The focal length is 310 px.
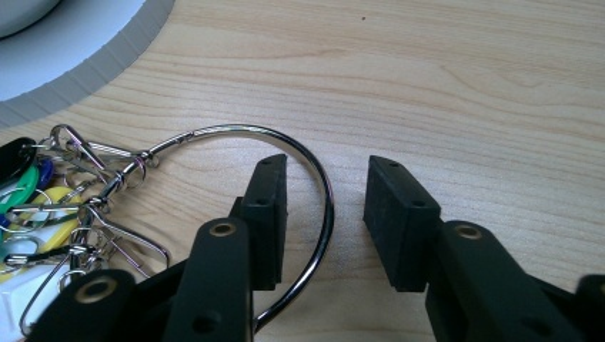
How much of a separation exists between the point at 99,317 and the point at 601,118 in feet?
0.564

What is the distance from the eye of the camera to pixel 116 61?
0.149m

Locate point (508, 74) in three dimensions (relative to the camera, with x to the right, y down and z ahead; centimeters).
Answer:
(8.9, -4.2, 13.2)

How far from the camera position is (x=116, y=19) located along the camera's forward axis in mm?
148

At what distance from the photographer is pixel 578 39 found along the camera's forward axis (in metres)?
0.136

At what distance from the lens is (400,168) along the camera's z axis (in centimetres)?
9.0

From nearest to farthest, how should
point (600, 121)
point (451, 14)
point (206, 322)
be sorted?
point (206, 322) < point (600, 121) < point (451, 14)

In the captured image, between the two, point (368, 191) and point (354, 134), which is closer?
point (368, 191)

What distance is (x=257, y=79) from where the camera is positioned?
14.4 cm

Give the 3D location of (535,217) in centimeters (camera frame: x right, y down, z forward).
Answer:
(8.3, 1.6, 10.9)

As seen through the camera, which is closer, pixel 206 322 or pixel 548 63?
pixel 206 322

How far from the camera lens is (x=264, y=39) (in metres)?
0.153

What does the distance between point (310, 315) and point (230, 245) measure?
0.174 feet

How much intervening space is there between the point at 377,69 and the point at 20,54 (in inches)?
6.61

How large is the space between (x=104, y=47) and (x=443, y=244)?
6.35 inches

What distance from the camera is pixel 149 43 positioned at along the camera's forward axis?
15.9 cm

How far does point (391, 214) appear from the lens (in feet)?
0.260
